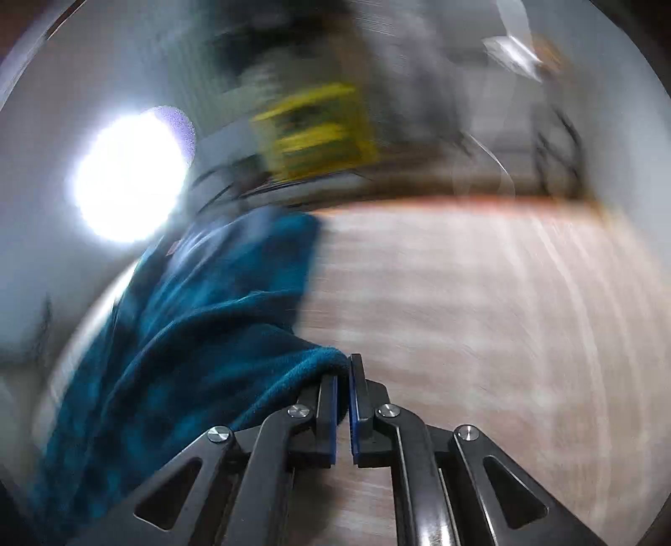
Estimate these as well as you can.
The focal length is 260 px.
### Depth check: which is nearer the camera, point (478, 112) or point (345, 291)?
point (345, 291)

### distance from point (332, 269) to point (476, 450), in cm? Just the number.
20.7

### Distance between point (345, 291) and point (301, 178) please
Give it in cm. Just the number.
73.1

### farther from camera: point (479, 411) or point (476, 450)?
point (479, 411)

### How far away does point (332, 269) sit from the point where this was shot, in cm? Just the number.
24.6

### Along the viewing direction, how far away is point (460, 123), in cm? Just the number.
53.6

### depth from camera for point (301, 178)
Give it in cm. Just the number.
82.4

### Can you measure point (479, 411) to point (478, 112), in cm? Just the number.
112.7

